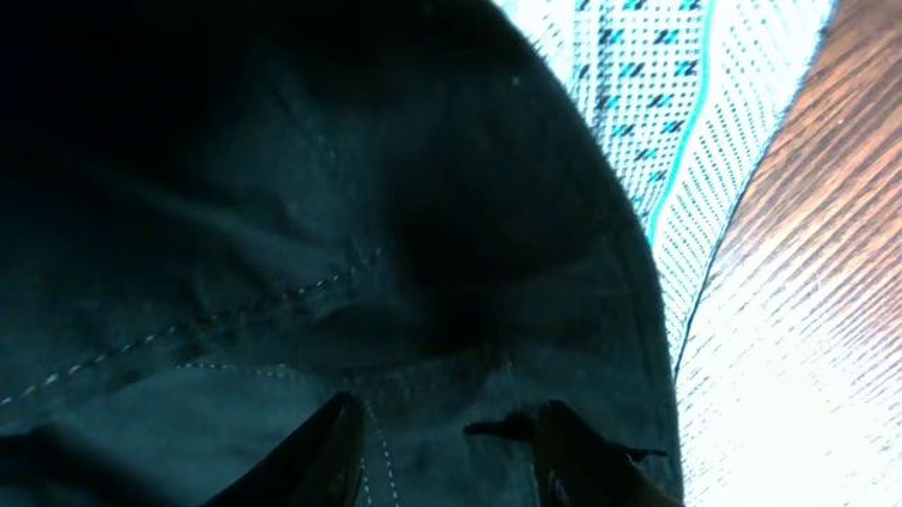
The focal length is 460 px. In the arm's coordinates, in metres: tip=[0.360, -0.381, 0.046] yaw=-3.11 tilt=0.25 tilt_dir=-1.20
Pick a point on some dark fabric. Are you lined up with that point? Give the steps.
Dark fabric: pixel (317, 217)
Spot straight below the gripper: (462, 336)
Offset right in the picture ≈ -0.043 m
Offset up in the picture ≈ 0.035 m
Picture right, in the arm's axes = (cos(yaw), sin(yaw)) = (cos(-3.11), sin(-3.11)) = (-1.000, -0.032)
Picture up, in the arm's axes = (-sin(yaw), cos(yaw)) = (0.032, -1.000)
Move = offset right · picture right + offset up · picture up = -0.043 · (-1.000, -0.032) + 0.035 · (0.032, -1.000) = (0.044, -0.034) m
New position = tip + move = (0.360, -0.381) + (0.044, -0.034) = (0.404, -0.415) m
Distance to move = √(0.044² + (-0.034)²) = 0.056 m
Lined up (within 0.02 m)? 0.056 ≥ 0.02, so no
